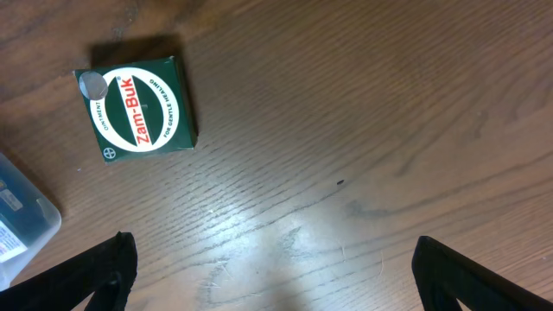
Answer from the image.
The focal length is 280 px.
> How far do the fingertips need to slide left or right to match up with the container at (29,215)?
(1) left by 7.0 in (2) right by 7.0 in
1
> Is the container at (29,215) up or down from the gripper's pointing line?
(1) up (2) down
2
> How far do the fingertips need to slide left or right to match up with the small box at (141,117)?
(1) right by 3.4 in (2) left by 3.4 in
2
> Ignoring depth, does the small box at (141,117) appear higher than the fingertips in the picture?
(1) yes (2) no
1
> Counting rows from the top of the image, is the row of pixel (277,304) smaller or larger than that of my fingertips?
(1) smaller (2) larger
2
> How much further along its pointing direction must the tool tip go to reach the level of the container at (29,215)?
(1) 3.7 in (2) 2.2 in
1
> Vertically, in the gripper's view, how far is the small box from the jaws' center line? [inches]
up by 0.7 in
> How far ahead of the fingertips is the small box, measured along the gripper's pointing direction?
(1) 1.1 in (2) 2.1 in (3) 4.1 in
3
